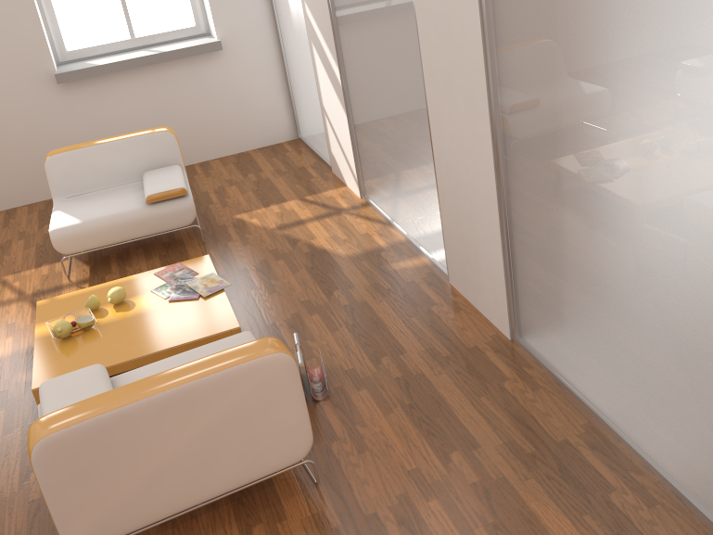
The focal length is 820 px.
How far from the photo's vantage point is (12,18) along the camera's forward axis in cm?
637

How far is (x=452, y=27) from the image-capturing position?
352 centimetres

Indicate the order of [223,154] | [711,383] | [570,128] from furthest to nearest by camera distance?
[223,154]
[570,128]
[711,383]

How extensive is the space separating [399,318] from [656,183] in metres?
2.01

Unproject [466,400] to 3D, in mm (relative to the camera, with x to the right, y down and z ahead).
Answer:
(477, 571, 3554)

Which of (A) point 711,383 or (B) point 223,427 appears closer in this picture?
(A) point 711,383

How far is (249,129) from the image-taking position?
7276mm

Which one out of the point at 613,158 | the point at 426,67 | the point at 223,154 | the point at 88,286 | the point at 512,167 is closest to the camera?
the point at 613,158

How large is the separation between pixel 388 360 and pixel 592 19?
1949 millimetres

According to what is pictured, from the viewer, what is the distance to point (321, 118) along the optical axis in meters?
6.42

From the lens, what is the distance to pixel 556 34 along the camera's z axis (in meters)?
2.77

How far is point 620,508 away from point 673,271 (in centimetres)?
90

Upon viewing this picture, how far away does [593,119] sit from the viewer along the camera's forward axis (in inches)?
106

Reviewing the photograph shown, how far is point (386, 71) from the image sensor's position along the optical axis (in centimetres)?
460

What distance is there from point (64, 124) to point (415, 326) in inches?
158

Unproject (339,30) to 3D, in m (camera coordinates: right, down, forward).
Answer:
(-0.11, -1.53, 5.25)

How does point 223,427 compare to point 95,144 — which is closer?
point 223,427

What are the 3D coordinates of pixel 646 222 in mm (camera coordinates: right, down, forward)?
(924, -141, 2578)

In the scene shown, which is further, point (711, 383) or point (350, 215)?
point (350, 215)

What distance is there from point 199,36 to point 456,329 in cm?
429

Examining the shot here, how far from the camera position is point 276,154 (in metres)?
7.12

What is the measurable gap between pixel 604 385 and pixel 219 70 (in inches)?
192

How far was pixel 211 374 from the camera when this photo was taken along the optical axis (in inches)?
111
